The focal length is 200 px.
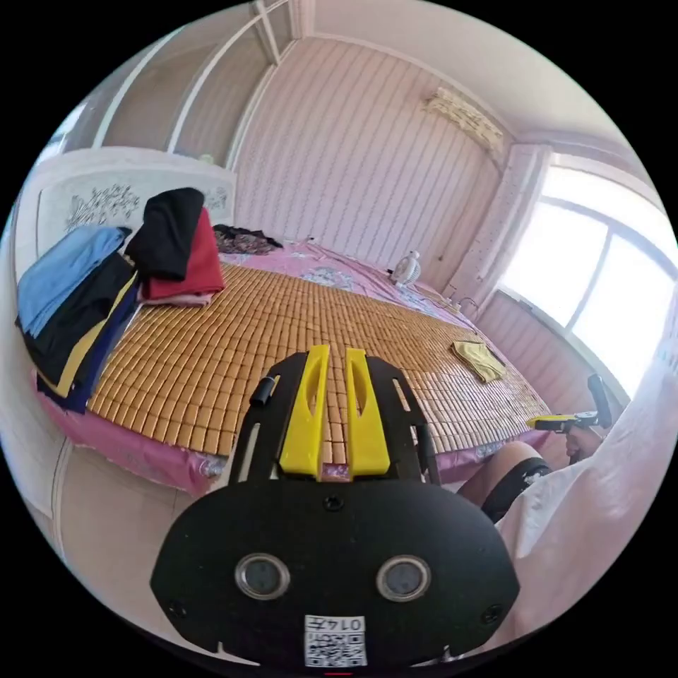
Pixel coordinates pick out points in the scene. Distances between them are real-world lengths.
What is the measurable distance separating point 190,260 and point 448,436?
1092mm

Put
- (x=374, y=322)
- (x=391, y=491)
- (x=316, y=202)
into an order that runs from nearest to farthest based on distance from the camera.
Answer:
(x=391, y=491), (x=374, y=322), (x=316, y=202)

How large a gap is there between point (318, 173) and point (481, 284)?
2.54 m

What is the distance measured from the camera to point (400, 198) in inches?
82.86

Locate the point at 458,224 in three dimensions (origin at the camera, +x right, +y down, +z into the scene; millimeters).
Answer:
(1740, -1779, 2304)

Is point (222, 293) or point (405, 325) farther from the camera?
point (405, 325)

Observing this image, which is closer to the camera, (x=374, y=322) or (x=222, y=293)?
(x=222, y=293)

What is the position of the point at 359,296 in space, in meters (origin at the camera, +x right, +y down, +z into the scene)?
(0.123, -0.329, 1.289)

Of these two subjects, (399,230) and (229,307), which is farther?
(399,230)

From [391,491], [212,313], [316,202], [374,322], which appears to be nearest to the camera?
[391,491]

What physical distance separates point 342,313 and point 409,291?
1.22 metres

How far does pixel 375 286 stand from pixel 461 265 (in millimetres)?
2089

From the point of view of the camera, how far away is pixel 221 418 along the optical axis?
1.255 ft

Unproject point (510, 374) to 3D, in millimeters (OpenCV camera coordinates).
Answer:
(1267, 213, 1155)

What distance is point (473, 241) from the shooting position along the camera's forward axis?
8.013 ft

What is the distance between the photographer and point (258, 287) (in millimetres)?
938

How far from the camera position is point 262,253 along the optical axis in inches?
55.29

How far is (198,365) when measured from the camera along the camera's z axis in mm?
466

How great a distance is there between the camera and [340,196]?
207.5 centimetres

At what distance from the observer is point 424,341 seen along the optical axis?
1060 mm

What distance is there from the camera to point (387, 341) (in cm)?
93.2

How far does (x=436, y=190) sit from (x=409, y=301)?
189.4cm

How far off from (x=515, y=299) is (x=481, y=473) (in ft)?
7.84
